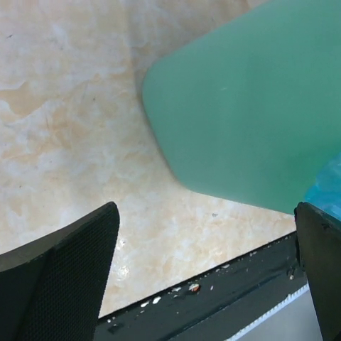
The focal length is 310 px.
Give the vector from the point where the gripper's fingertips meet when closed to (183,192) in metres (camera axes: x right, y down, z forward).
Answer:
(0.000, 0.011, 0.269)

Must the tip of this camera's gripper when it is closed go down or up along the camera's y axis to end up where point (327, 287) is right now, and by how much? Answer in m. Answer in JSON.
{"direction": "down", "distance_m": 0.023}

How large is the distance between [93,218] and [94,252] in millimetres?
14

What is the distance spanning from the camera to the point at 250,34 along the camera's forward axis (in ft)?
0.696

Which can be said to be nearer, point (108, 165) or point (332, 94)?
point (332, 94)

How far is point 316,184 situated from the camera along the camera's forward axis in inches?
7.43

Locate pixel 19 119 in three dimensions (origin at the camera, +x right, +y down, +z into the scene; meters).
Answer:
(-0.141, -0.048, 0.306)

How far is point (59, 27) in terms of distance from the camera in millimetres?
322

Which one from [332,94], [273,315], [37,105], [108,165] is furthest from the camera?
[273,315]

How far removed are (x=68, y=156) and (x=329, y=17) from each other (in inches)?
10.53

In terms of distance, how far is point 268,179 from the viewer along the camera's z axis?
0.242 metres

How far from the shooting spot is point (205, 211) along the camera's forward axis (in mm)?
439

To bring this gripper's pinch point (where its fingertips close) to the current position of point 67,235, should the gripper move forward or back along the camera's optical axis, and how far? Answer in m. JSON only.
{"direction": "back", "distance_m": 0.043}

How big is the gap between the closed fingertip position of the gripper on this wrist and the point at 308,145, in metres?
0.095

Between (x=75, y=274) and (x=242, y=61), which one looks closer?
(x=75, y=274)

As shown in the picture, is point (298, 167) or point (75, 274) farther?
point (298, 167)

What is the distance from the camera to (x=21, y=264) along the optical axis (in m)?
0.081

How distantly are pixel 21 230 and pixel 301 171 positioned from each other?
0.858ft

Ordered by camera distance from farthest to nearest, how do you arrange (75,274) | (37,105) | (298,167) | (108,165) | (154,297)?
(154,297), (108,165), (37,105), (298,167), (75,274)

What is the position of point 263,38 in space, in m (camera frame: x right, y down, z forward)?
(0.063, -0.089, 0.201)

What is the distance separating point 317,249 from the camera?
4.47 inches

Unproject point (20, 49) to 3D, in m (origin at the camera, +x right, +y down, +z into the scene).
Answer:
(-0.139, -0.113, 0.304)

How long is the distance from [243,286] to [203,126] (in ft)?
1.035

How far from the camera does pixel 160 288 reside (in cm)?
40.2

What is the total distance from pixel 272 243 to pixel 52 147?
15.52 inches

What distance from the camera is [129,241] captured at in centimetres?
37.5
